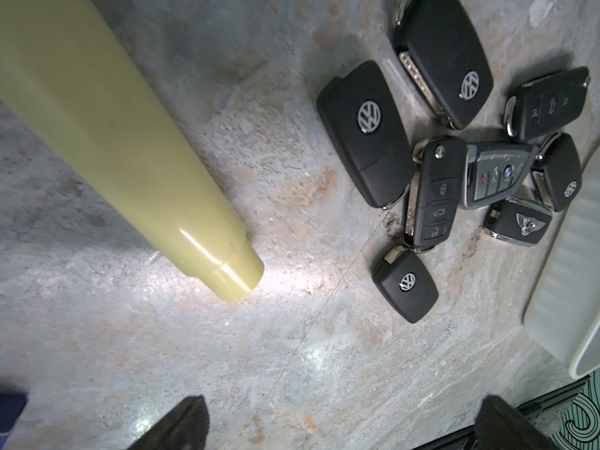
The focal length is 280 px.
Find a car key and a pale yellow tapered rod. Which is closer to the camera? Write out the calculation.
Car key: pixel (357, 107), depth: about 12.1 cm
Pale yellow tapered rod: pixel (44, 52), depth: about 6.7 cm
Comparison: 6.7 < 12.1
Closer: pale yellow tapered rod
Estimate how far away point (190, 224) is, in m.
0.098
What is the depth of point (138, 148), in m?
0.083
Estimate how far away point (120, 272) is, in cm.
12.0
